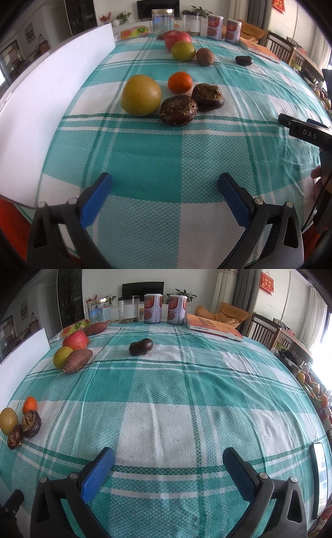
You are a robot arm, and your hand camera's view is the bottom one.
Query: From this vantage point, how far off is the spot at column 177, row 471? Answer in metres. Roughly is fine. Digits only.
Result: 0.10
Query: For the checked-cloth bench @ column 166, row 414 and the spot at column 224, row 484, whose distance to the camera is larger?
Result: checked-cloth bench @ column 166, row 414
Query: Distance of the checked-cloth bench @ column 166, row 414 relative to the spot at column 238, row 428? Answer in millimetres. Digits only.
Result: 89
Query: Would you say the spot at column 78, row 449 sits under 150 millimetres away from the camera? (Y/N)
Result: Y
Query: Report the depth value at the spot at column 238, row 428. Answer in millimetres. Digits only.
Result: 137
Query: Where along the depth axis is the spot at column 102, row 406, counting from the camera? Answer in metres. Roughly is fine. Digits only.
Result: 0.14
